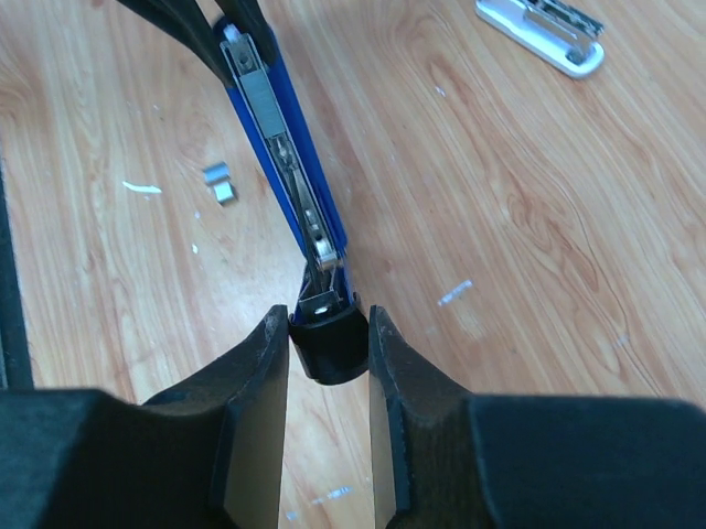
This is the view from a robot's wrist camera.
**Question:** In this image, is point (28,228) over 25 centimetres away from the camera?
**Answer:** yes

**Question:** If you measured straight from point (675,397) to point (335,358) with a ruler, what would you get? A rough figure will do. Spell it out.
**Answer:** twenty-three centimetres

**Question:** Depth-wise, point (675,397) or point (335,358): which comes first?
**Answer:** point (335,358)

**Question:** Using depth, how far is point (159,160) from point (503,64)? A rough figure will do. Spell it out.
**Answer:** twenty-eight centimetres

